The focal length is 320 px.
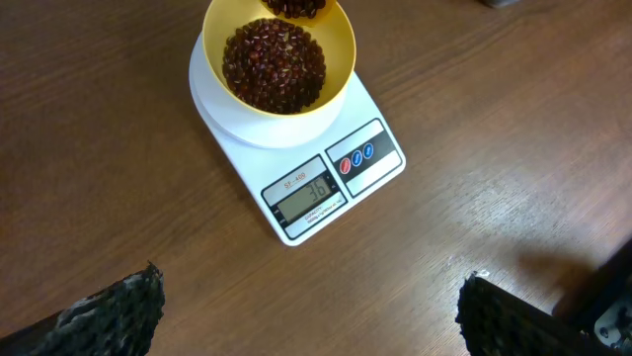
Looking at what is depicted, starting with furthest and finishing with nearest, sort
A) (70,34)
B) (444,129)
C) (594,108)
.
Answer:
1. (594,108)
2. (444,129)
3. (70,34)

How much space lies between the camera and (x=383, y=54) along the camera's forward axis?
363mm

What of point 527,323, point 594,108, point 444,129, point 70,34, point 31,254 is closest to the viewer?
point 527,323

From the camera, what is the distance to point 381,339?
12.81 inches

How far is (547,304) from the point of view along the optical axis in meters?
0.372

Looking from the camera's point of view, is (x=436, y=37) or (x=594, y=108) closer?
(x=436, y=37)

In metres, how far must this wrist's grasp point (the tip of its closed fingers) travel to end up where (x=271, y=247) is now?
0.224

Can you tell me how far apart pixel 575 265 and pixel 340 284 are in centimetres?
29.9

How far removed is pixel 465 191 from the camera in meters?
0.365

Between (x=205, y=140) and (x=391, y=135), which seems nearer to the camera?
(x=205, y=140)

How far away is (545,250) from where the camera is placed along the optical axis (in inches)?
14.95

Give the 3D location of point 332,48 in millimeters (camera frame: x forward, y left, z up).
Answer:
(288, -14, 116)

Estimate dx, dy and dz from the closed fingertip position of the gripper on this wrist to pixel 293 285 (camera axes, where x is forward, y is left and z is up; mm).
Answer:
(218, 22, -70)

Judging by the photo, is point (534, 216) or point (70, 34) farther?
point (534, 216)

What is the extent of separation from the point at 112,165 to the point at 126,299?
25.9 cm

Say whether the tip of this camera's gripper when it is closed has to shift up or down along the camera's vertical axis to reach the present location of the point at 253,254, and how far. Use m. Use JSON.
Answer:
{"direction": "down", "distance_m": 0.039}

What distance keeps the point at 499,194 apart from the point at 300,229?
24.2 cm

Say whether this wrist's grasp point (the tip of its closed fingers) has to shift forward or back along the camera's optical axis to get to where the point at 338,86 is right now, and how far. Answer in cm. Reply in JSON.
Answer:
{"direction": "forward", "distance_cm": 17.5}

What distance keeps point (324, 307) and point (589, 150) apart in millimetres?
394

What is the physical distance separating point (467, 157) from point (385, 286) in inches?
6.90

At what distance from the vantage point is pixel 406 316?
33.4 cm

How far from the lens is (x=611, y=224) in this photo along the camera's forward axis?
15.97 inches

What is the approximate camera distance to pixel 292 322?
0.308 m

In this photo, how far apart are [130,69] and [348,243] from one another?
27.2 centimetres

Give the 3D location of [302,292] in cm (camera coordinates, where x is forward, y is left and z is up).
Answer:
(31.4, 1.4, -11.1)

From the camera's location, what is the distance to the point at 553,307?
14.72 inches

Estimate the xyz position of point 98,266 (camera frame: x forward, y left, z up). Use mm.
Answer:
(279, 192, -77)
